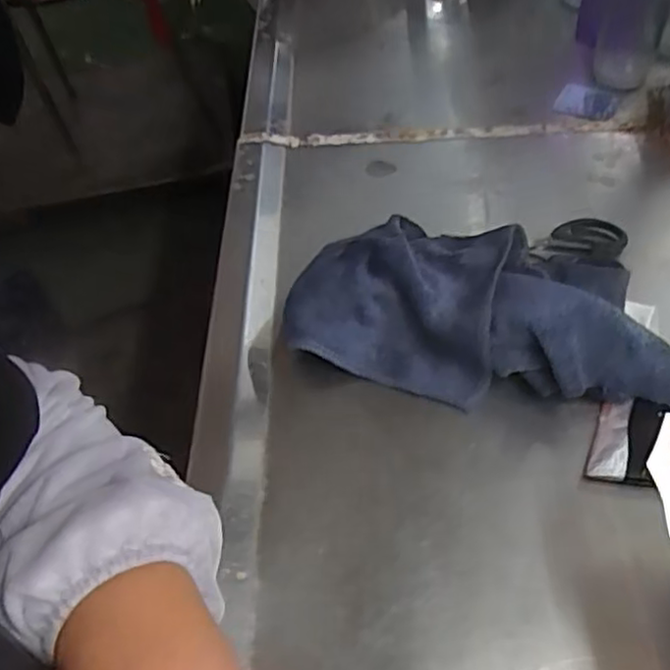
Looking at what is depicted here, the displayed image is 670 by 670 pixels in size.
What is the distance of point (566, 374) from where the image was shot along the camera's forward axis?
1.240ft

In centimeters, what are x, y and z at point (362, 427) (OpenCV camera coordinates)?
(1.7, 5.7, 41.2)

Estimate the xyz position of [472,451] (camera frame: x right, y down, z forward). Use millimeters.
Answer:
(80, 68, 394)

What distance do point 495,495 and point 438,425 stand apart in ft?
0.179

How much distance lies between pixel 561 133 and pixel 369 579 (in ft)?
1.414

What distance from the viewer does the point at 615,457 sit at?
379mm

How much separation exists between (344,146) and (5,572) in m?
0.440

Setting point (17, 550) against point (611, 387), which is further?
point (611, 387)

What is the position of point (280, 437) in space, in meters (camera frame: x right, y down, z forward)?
(-0.033, 0.063, 0.416)

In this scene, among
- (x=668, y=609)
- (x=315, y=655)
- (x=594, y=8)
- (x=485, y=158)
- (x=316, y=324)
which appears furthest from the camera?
(x=594, y=8)

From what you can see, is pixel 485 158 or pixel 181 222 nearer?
pixel 485 158

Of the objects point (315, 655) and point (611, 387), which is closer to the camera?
point (315, 655)

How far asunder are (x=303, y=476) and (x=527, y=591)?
0.136 m

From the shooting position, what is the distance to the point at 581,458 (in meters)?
0.385

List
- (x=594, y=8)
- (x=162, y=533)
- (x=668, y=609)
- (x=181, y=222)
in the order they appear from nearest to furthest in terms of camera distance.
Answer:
(x=162, y=533), (x=668, y=609), (x=594, y=8), (x=181, y=222)

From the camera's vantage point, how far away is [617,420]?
39.7 centimetres

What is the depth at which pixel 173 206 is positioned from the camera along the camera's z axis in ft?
5.312

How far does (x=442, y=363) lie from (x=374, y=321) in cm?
5.2

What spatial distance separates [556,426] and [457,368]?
0.068 metres

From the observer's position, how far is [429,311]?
16.25 inches

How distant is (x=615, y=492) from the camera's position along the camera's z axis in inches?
14.70

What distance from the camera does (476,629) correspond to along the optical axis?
1.089 feet

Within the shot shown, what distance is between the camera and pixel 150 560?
0.285 meters
